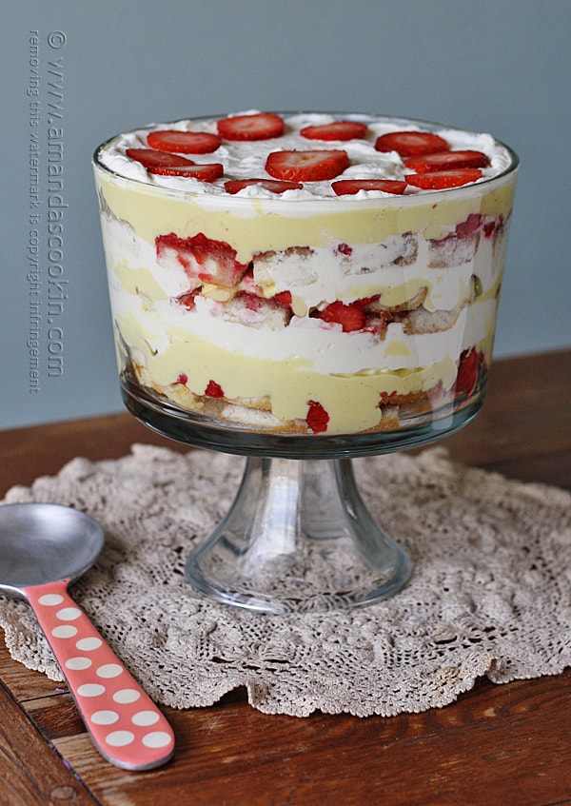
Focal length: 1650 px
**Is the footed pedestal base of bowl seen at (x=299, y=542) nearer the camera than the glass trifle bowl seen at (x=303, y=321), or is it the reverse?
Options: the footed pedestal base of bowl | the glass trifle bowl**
the glass trifle bowl

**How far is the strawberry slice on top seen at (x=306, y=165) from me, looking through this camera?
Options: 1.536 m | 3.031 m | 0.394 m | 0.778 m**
0.778 m

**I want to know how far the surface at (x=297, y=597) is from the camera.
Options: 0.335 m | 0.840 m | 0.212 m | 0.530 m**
0.840 m

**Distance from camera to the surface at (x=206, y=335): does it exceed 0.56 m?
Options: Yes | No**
Yes

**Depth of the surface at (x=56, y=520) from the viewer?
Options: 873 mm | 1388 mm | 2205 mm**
873 mm

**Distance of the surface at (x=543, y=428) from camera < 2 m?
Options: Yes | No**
Yes

